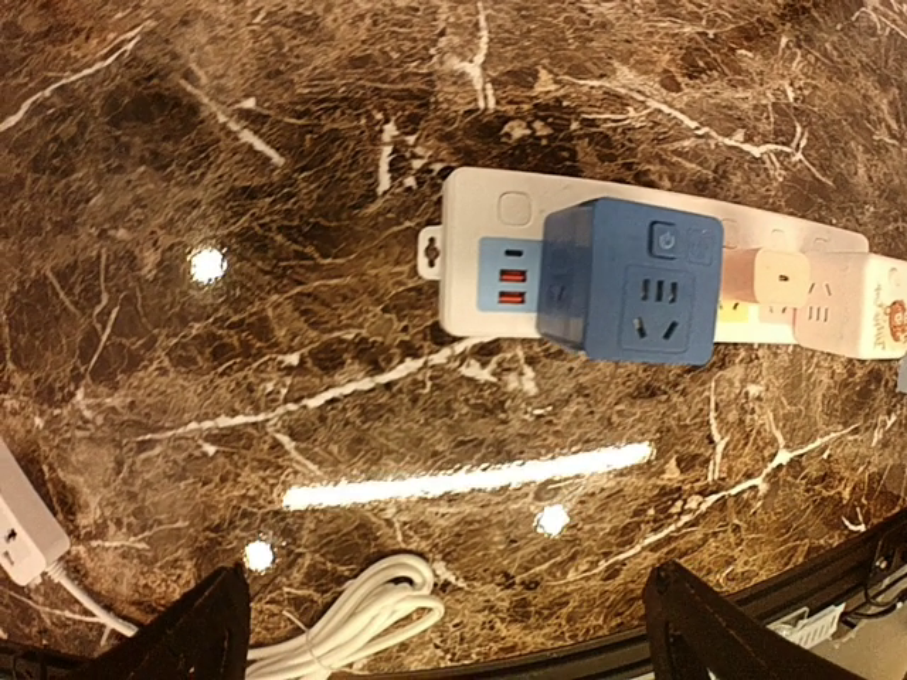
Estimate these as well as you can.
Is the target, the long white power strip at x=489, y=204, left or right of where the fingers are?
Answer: Right.
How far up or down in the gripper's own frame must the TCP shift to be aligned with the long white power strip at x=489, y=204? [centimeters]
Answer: Up 5.7 cm.
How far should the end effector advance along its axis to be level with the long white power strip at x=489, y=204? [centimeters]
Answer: 15.9 cm.
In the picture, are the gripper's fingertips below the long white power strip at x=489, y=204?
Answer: Yes.
